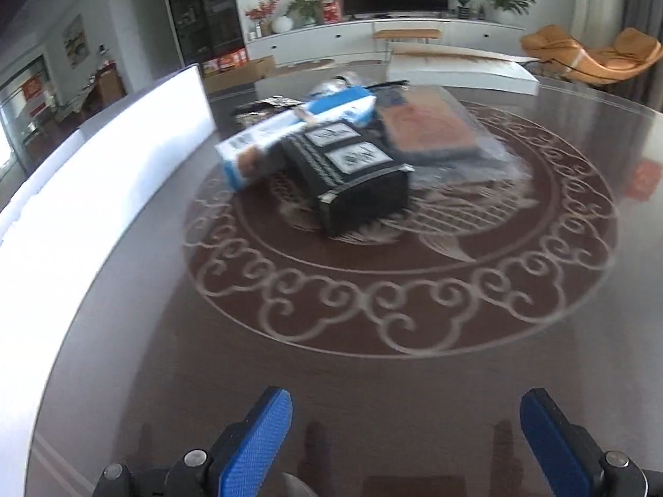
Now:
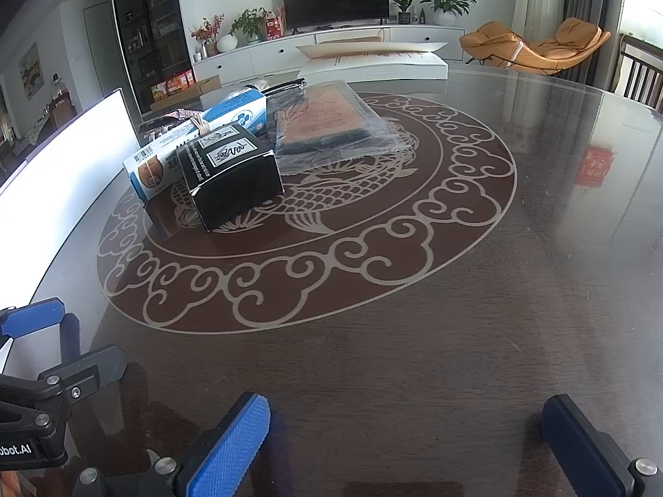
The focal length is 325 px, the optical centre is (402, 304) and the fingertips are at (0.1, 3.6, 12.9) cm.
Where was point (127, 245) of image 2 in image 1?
[222, 238]
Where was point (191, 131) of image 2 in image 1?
[295, 123]
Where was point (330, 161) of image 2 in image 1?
[452, 179]
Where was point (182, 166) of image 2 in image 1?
[285, 159]
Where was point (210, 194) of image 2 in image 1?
[342, 202]
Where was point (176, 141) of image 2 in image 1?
[279, 131]
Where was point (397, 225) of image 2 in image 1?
[530, 261]
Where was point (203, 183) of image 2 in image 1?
[339, 191]
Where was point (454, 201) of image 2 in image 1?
[574, 240]
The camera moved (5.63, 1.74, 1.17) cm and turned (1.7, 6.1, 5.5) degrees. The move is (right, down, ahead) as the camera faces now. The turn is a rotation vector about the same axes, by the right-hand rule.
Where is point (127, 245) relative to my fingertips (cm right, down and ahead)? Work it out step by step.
Match in image 1: (222, 238)
Lens distortion: too large to triangulate
Estimated depth ~ 17.7 cm
Right of the camera ~ -20.9 cm
Down from the camera ~ -4.5 cm
Offset = (right, down, depth) - fingertips = (-20.9, -4.5, 17.7) - (0.1, 3.6, 12.9) = (-21.0, -8.1, 4.8) cm
Would the fingertips close on that exact spot? no
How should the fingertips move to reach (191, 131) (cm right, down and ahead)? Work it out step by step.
Match in image 1: (295, 123)
Lens distortion: too large to triangulate
Estimated depth ~ 19.9 cm
Right of the camera ~ -17.5 cm
Down from the camera ~ -14.3 cm
Offset = (right, down, depth) - fingertips = (-17.5, -14.3, 19.9) - (0.1, 3.6, 12.9) = (-17.6, -17.9, 7.0) cm
Would the fingertips close on that exact spot? no
